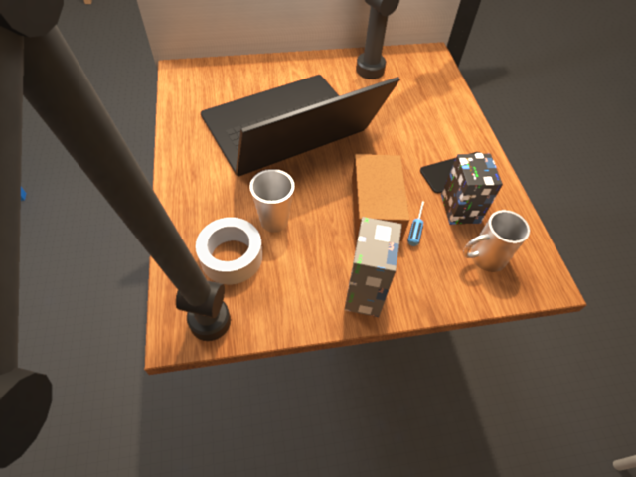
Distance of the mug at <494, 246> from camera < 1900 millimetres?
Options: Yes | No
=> Yes
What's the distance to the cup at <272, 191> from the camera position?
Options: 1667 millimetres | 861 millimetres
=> 861 millimetres
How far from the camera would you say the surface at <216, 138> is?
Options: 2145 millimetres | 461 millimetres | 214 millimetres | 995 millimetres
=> 995 millimetres
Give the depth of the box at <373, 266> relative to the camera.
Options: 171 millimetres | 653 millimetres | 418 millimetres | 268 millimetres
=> 653 millimetres
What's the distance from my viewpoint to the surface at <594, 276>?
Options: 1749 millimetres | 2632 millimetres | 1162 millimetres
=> 1749 millimetres
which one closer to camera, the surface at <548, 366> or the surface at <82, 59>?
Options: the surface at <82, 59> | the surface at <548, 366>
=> the surface at <548, 366>
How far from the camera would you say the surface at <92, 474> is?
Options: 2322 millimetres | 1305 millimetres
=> 1305 millimetres
